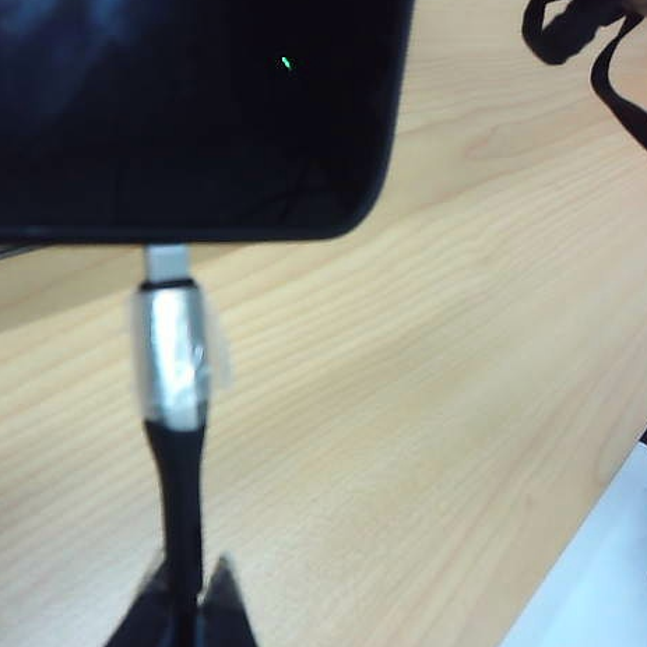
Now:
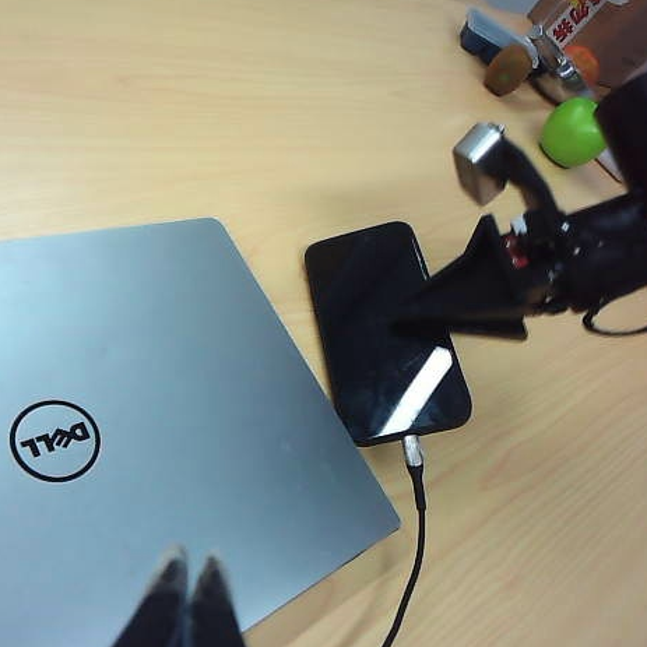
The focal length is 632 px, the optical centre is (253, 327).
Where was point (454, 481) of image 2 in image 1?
[436, 140]
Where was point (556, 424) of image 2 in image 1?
[547, 119]
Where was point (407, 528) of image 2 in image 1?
hidden
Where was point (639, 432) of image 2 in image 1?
[621, 155]
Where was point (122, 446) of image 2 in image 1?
out of view
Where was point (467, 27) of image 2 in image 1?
out of view
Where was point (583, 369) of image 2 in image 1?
[577, 76]
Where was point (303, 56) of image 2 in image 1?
out of view
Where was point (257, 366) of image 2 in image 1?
out of view
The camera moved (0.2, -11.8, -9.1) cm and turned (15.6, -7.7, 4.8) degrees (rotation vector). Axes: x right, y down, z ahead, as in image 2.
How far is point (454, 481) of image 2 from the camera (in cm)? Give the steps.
Same point in image 1: (436, 140)
Lens distortion: small
With the camera's turn undone = (436, 140) rotated by (-15.6, 7.7, -4.8) degrees = (512, 295)
Shift in y = 295 - 481 = -186 px
Pixels from centre = 295 - 327 = -32 px
Depth = (focal length * move down - pixels from centre * move ahead) / shift = (632 * (-11.8) - (-32) * (-9.1)) / (-186) = (-7457.6 - 291.2) / (-186) = -7748.8 / (-186) = 41.7 cm
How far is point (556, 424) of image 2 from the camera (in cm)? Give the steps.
Same point in image 1: (547, 119)
Lens distortion: small
With the camera's turn undone = (547, 119) rotated by (-15.6, 7.7, -4.8) degrees = (625, 263)
Shift in y = 263 - 424 = -161 px
Pixels from centre = 263 - 327 = -64 px
Depth = (focal length * move down - pixels from centre * move ahead) / shift = (632 * (-11.8) - (-64) * (-9.1)) / (-161) = (-7457.6 - 582.4) / (-161) = -8040 / (-161) = 49.9 cm
